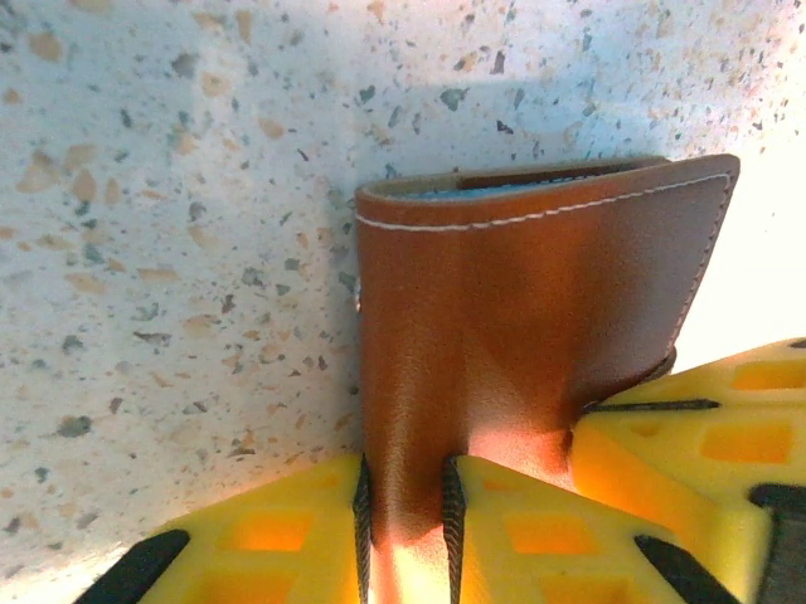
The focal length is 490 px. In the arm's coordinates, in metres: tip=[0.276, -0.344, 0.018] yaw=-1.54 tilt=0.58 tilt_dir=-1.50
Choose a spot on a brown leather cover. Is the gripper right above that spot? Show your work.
Brown leather cover: at (516, 307)
Going straight down, the gripper lands at: (409, 481)
Gap right in the image ≈ 0.012 m
Gap up in the image ≈ 0.039 m
Image right, in the arm's axes = (cos(yaw), sin(yaw)) = (cos(-1.54), sin(-1.54)) = (0.031, -1.000)
Image up, in the arm's axes = (-sin(yaw), cos(yaw)) = (1.000, 0.031)
Move = gap right · image right + gap up · image up = 0.012 · (0.031, -1.000) + 0.039 · (1.000, 0.031) = (0.039, -0.011) m
Goal = tip + move = (0.276, -0.344) + (0.039, -0.011) = (0.315, -0.355) m
Length of the move = √(0.039² + (-0.011)²) = 0.041 m
Lined up (within 0.02 m)? 0.041 ≥ 0.02, so no
